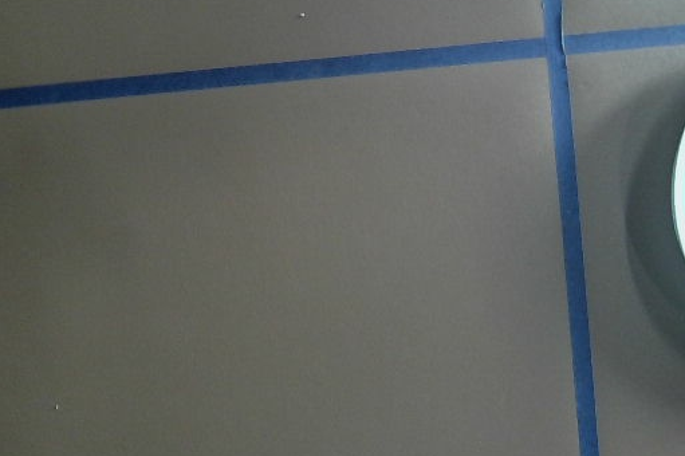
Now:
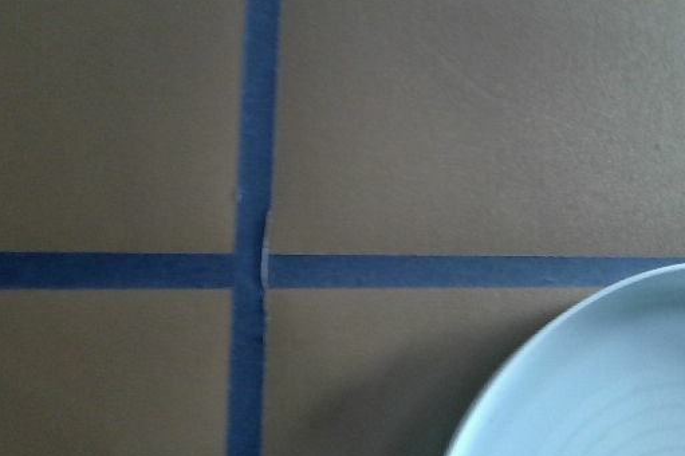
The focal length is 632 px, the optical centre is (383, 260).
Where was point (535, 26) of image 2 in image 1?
out of view
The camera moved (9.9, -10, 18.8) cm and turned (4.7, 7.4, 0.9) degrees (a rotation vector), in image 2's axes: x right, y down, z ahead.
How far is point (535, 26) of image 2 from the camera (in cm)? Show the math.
Same point in image 1: out of view, so can't triangulate
Depth by eye ≈ 19.4 cm
